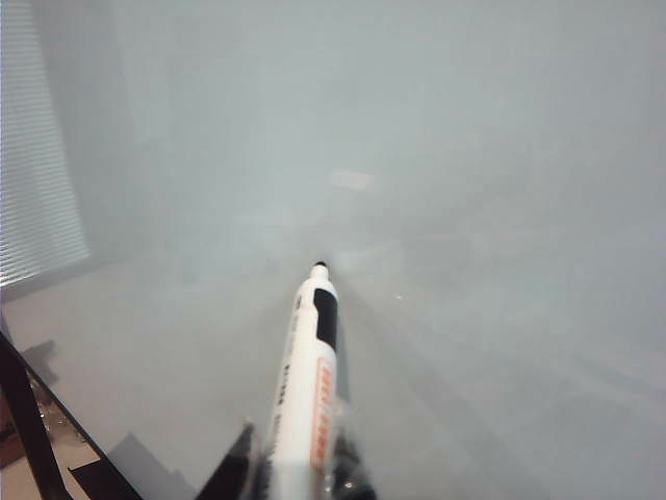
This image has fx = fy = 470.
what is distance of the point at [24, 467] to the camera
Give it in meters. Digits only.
1.27
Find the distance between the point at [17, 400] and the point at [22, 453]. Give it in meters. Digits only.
0.42
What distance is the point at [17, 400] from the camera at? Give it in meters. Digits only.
1.01
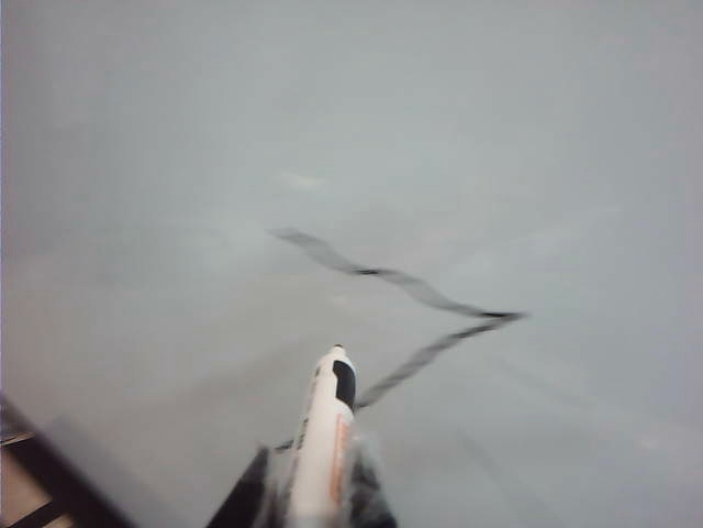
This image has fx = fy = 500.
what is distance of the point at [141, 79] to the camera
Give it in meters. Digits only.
0.61
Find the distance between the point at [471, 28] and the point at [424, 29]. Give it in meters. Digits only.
0.05
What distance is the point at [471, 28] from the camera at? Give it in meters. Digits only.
0.55
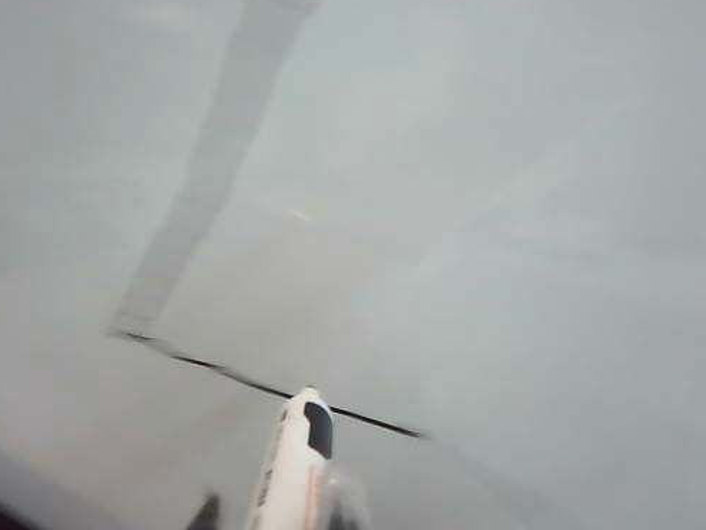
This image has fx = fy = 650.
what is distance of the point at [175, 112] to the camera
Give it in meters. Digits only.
0.47
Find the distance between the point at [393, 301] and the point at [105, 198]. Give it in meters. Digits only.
0.23
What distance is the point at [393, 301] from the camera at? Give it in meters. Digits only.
0.40
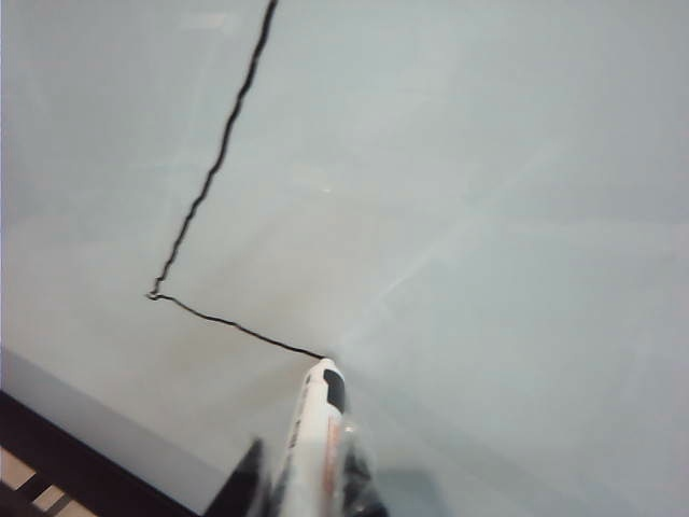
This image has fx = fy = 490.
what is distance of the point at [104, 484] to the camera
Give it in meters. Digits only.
0.40
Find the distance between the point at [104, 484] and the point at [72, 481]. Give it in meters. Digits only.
0.03
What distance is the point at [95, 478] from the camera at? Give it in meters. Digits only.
0.40
